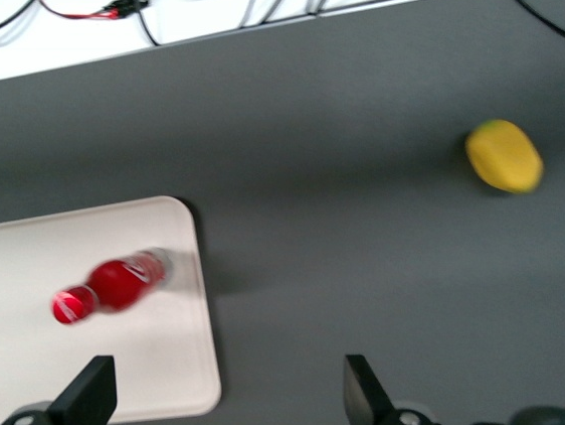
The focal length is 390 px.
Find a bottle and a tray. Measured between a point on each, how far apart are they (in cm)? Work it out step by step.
Bottle: at (119, 281), depth ≈ 34.4 cm
Tray: at (0, 357), depth ≈ 50.0 cm
Offset across the image ≈ 24.1 cm
Depth offset = 50.0 - 34.4 = 15.6 cm
Straight-line distance = √(offset across the image² + depth offset²) = √(24.1² + 15.6²) = 28.7 cm
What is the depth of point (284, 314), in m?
0.464
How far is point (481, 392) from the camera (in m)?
0.448
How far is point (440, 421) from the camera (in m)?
0.454
